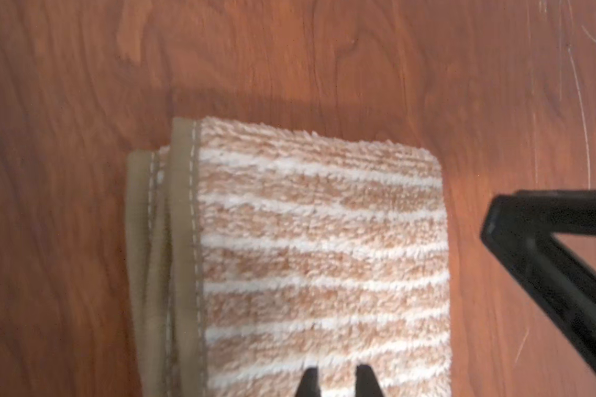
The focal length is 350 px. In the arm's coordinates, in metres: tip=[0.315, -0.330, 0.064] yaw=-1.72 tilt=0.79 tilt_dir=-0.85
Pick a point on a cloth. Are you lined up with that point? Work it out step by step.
Cloth: pixel (287, 256)
Spot straight below the gripper: (299, 343)
Gap right in the image ≈ -0.005 m
Gap up in the image ≈ 0.028 m
Image right, in the arm's axes = (cos(yaw), sin(yaw)) = (cos(-1.72), sin(-1.72)) = (-0.149, -0.989)
Image up, in the arm's axes = (-sin(yaw), cos(yaw)) = (0.989, -0.149)
Move = gap right × image right + gap up × image up = -0.005 × (-0.149, -0.989) + 0.028 × (0.989, -0.149) = (0.028, 0.001) m
Goal = tip + move = (0.315, -0.330) + (0.028, 0.001) = (0.343, -0.329) m
Length of the move = √(0.028² + 0.001²) = 0.028 m
Lined up (within 0.02 m)? 0.028 ≥ 0.02, so no
